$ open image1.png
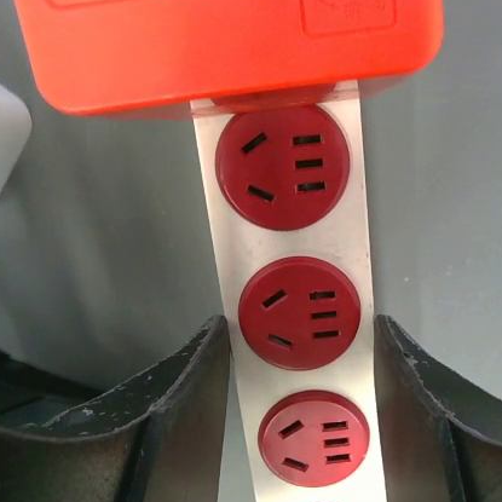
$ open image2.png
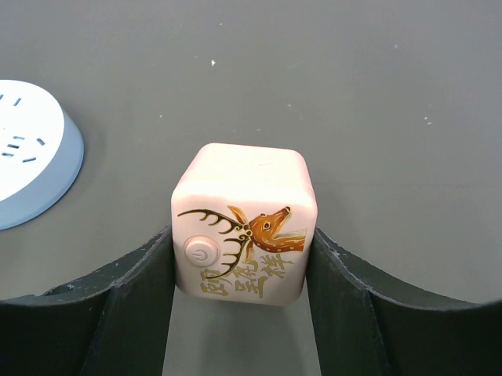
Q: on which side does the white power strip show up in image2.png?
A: Left
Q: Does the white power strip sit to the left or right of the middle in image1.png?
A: Right
